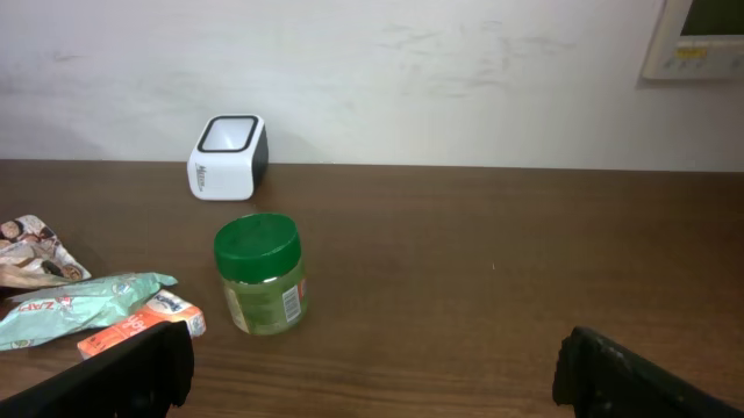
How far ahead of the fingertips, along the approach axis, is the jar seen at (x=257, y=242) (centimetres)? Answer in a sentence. The along-axis distance from the fingertips to the jar seen at (x=257, y=242) works out to 18.0 centimetres.
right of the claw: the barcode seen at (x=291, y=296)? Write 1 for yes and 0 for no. 0
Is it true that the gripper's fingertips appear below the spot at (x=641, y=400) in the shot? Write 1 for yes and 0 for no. 0.
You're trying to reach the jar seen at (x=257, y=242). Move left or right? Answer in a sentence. Compared with the jaws, the jar seen at (x=257, y=242) is off to the left.
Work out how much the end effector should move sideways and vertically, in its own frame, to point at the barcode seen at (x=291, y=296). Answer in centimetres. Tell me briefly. Move 6.3 centimetres left and 12.0 centimetres down.
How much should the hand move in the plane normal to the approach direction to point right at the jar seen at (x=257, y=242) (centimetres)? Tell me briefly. Move the gripper 8.7 centimetres left and 7.3 centimetres down.
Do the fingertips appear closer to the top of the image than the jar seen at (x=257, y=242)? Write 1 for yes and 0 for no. 0.
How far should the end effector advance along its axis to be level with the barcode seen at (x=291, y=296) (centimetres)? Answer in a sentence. Projected onto the approach axis, the distance from the fingertips to the barcode seen at (x=291, y=296) comes to 17.4 centimetres.
